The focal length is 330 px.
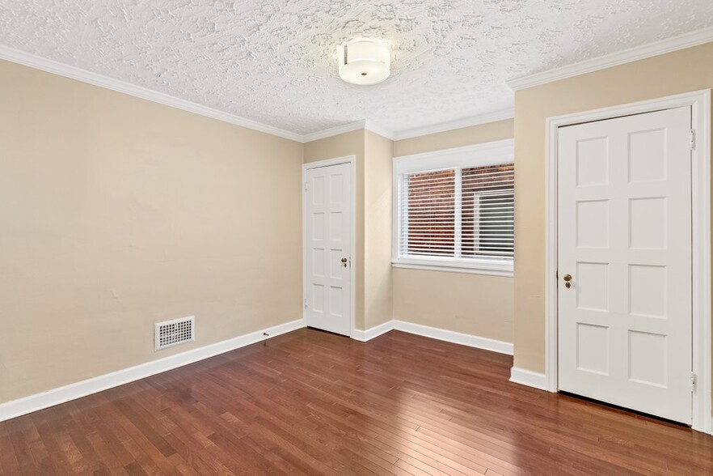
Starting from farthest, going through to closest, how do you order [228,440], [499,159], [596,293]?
[499,159] → [596,293] → [228,440]

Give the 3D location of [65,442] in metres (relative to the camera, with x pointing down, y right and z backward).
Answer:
(1.32, -1.88, -2.14)

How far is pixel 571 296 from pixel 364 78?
2.35 m

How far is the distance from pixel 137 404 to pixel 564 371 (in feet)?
11.2

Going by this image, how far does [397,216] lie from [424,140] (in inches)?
41.1

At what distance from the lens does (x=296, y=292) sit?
4.54 metres

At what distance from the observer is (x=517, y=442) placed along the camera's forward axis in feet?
6.95

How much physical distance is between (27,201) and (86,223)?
38 cm

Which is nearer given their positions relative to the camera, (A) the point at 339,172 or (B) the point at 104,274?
(B) the point at 104,274

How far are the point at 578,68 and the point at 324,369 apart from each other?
337 cm

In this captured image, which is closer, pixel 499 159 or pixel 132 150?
pixel 132 150

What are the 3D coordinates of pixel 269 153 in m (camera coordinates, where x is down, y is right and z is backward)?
(-1.07, -1.10, -4.20)

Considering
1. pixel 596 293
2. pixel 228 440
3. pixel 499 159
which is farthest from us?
pixel 499 159

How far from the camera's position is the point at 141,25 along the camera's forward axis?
2.09 meters

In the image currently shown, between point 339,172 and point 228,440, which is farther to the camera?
point 339,172

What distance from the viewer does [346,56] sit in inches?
89.9

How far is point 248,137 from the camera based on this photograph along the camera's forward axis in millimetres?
3961

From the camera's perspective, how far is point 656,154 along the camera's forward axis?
235cm

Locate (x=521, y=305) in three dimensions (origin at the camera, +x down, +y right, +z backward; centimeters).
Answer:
(59, 145, -290)

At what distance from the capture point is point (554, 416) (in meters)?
2.40

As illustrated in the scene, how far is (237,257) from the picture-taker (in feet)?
12.6

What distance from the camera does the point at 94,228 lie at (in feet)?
9.17

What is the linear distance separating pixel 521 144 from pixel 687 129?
3.38ft
